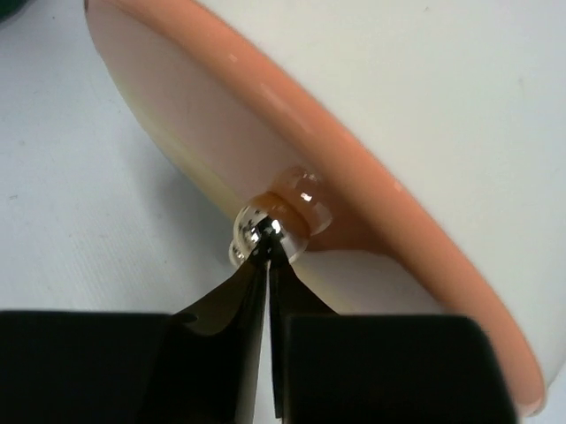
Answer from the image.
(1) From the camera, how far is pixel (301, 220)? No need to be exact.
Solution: Roughly 0.12 m.
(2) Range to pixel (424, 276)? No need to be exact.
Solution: 0.09 m, roughly.
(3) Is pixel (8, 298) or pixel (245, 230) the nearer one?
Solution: Pixel (245, 230) is nearer the lens.
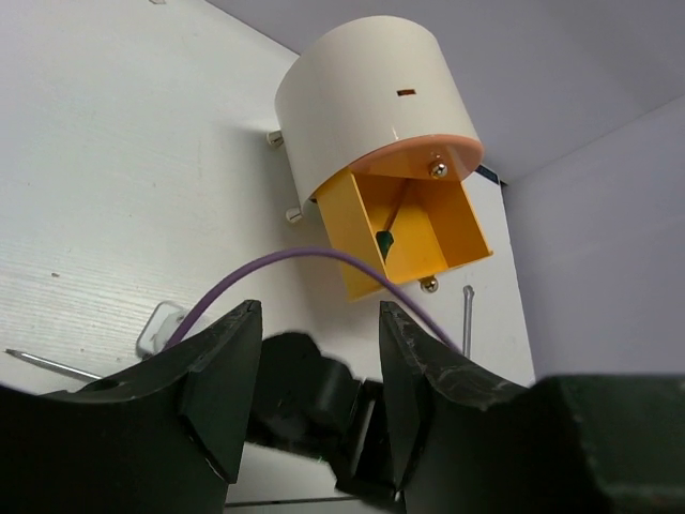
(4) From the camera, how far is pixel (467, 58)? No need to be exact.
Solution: Roughly 0.75 m.
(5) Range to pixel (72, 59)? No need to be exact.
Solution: 0.50 m, roughly.
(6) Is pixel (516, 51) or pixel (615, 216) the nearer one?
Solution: Pixel (516, 51) is nearer the lens.
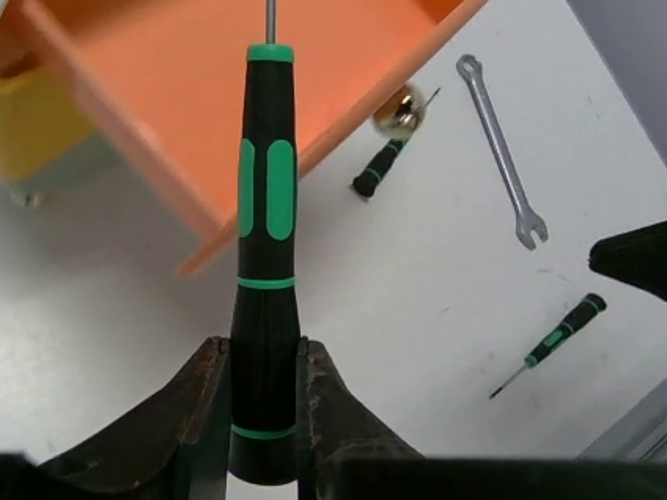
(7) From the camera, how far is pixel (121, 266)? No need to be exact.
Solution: Roughly 0.39 m.
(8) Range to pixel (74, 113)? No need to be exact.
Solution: 0.28 m, roughly.
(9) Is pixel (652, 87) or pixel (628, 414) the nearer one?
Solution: Pixel (628, 414) is nearer the lens.
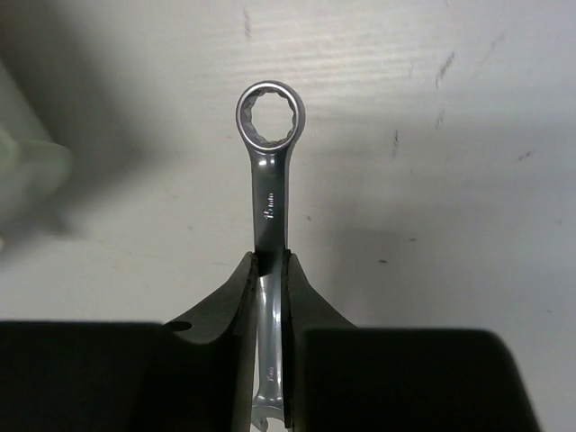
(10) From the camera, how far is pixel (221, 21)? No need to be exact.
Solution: Roughly 0.19 m.
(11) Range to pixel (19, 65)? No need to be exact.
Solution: 0.23 m, roughly.
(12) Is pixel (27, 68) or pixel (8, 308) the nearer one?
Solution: Pixel (27, 68) is nearer the lens.
